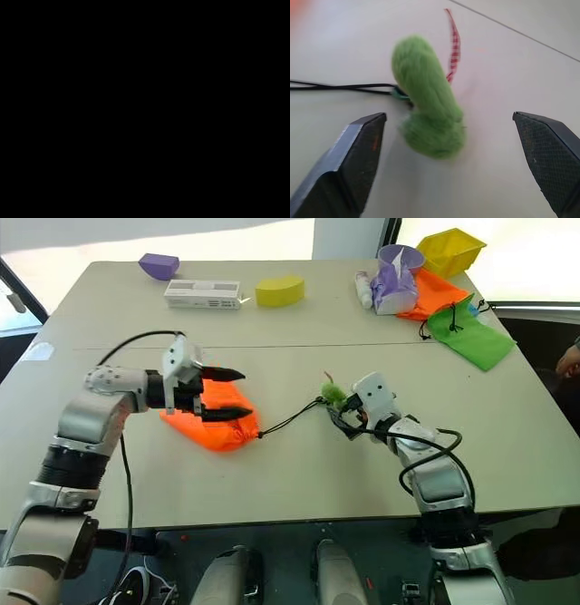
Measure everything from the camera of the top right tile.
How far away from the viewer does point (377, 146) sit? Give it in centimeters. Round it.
Approximately 9 cm.
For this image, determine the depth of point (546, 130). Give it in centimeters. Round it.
It's about 7 cm away.
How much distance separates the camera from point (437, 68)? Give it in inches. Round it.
Around 4 in.
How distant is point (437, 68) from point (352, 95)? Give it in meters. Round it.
Somewhere around 0.07 m.
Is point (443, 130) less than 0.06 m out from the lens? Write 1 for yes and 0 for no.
0
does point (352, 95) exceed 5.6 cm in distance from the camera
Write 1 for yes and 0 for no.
1
